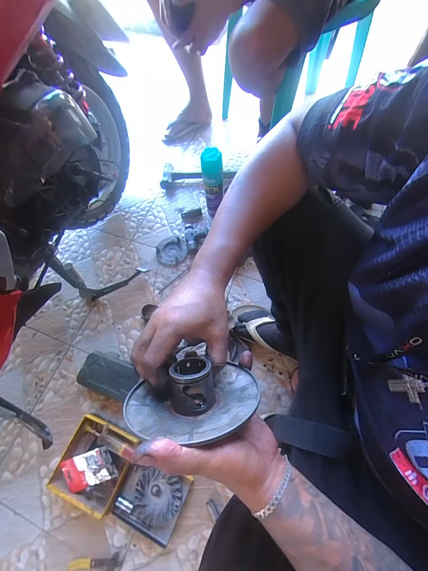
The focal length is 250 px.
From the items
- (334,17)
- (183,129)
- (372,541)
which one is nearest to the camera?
(372,541)

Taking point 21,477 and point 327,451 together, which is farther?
point 21,477

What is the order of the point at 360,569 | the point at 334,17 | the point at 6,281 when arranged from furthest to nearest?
the point at 334,17
the point at 6,281
the point at 360,569

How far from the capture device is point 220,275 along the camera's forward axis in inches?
12.01

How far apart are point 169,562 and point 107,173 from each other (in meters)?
1.079

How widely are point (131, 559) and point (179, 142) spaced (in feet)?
4.567

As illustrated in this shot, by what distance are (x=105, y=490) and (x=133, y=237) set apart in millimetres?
751

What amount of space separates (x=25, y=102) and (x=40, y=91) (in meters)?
0.038

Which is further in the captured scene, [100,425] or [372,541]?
[100,425]

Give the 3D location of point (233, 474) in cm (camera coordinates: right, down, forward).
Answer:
(1.6, 15.0, 19.7)

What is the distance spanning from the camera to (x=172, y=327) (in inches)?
10.13

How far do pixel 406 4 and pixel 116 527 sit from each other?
163.7 centimetres

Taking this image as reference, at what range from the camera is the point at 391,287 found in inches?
9.81

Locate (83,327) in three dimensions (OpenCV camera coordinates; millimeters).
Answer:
(-415, 133, 801)

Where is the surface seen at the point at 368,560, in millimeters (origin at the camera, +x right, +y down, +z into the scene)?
(127, 226, 203)

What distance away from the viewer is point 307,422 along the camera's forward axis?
1.010 feet

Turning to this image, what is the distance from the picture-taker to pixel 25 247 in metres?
0.604

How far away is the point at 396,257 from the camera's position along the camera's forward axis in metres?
0.237

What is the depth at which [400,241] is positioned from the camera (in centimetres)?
22.8

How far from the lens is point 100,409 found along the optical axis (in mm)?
703

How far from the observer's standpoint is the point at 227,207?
1.058ft

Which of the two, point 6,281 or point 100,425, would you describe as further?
point 100,425

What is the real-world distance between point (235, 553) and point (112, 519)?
1.693ft
